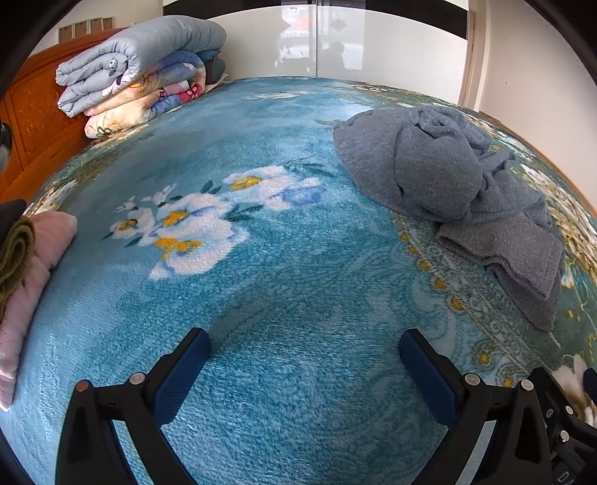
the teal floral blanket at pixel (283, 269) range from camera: 5.4 in
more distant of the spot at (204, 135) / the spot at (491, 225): the spot at (204, 135)
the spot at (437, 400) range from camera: 2.5 in
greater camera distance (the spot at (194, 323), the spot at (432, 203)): the spot at (432, 203)
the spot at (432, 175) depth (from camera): 5.4 in
